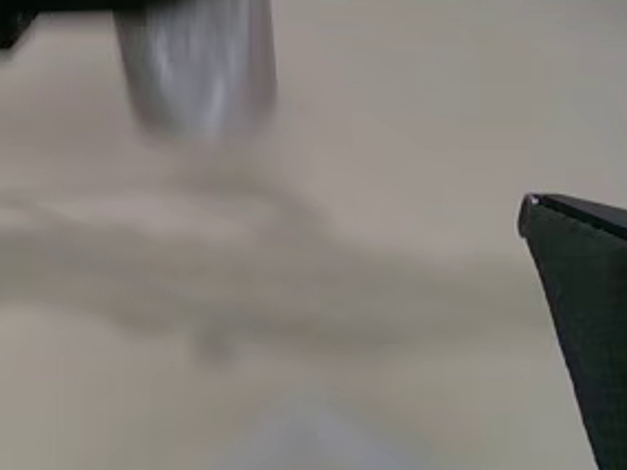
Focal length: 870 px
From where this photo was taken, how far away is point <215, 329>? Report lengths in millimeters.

373

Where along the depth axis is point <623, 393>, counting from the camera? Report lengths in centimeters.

8.9

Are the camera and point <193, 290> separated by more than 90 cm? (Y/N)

N

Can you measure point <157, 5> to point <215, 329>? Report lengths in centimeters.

15.6

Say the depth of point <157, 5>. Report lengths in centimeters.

26.4

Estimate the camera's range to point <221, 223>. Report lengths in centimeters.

44.0

